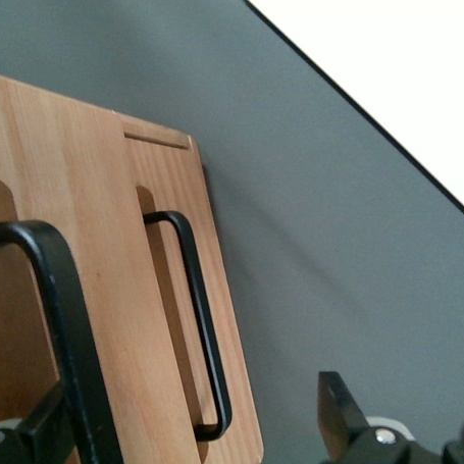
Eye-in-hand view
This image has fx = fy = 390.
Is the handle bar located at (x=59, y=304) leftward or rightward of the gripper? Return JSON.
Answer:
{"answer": "left"}
